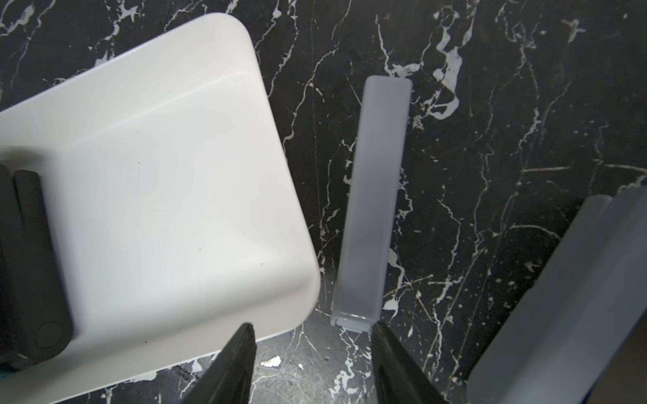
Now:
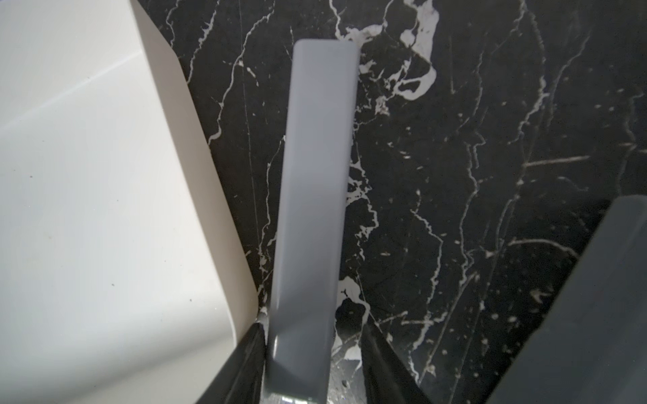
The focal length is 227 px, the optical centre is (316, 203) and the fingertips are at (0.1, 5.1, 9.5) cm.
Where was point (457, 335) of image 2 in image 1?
[470, 293]
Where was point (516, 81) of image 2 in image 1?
[517, 111]
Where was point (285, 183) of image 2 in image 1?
[357, 170]
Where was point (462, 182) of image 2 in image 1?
[476, 181]
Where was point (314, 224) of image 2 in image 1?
[376, 199]
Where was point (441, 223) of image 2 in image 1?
[460, 210]
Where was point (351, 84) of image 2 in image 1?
[405, 107]
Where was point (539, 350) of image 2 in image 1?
[530, 303]
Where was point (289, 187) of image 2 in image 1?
[361, 172]
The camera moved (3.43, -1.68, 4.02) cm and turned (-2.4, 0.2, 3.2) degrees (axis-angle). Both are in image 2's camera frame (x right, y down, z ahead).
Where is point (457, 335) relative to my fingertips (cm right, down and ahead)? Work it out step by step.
Match in image 1: (470, 293)
Lens distortion: small
Without the rotation = (470, 293) rotated by (2.4, -0.2, -3.2) degrees = (471, 273)
Shift in y = 273 - 335 = -62 px
Pixels from centre = 273 - 203 = 70 px
Depth = (focal length * move down - pixels from centre * move ahead) / shift = (227 * (-1.68) - 70 * 4.02) / (-62) = (-381.36 - 281.4) / (-62) = -662.76 / (-62) = 10.7 cm
Right of the camera ~ 6.7 cm
Down from the camera ~ 5.8 cm
Offset = (right, down, depth) - fingertips = (6.7, 5.8, 10.7) - (0.1, 5.1, 9.5) = (6.6, 0.7, 1.2) cm
Between the fingers? no
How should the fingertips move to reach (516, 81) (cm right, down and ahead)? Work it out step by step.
Match in image 1: (517, 111)
Lens distortion: small
Without the rotation = (517, 111) rotated by (2.4, -0.2, -3.2) degrees = (514, 89)
Shift in y = 89 - 81 = 8 px, too small to triangulate
Estimated depth ~ 11.2 cm
Right of the camera ~ 9.9 cm
Down from the camera ~ -5.6 cm
Offset = (right, down, depth) - fingertips = (9.9, -5.6, 11.2) - (0.1, 5.1, 9.5) = (9.8, -10.7, 1.7) cm
Between the fingers? no
